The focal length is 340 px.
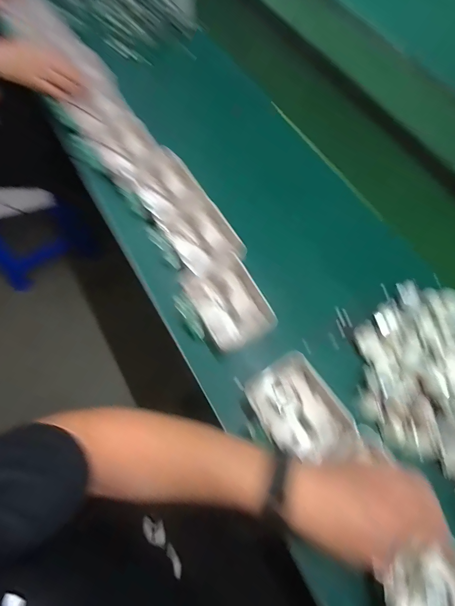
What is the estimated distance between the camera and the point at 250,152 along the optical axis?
0.851 m

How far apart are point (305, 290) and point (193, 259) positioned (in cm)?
39.3

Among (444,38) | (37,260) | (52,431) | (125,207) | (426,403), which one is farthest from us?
(37,260)

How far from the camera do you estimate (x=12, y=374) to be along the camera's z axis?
125.9cm

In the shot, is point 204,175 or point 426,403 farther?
point 204,175

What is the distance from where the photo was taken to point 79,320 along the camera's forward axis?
53.39 inches

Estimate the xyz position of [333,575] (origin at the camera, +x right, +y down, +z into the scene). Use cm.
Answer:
(12.9, 33.1, 41.9)

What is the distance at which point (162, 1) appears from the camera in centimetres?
89.0

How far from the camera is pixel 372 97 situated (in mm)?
787

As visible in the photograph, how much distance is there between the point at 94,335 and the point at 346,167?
42.43 inches

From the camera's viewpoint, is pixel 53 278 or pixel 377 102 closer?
pixel 377 102

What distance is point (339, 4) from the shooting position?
72.1cm

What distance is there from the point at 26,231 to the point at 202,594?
1251 millimetres

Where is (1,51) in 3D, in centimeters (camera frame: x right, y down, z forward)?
(-44.2, -49.1, 67.3)

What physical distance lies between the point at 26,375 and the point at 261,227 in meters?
1.026

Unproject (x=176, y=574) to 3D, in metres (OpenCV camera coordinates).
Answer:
(-0.071, 0.378, 0.480)

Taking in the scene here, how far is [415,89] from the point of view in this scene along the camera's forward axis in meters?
0.757

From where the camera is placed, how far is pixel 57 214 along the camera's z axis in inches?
49.86

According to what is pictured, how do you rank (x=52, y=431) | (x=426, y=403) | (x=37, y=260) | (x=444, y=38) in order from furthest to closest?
(x=37, y=260)
(x=444, y=38)
(x=426, y=403)
(x=52, y=431)

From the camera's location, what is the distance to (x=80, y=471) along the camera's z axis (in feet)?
1.014

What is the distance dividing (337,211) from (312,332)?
304 millimetres

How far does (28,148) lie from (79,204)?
25.4cm

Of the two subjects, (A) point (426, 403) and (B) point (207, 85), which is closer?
(A) point (426, 403)
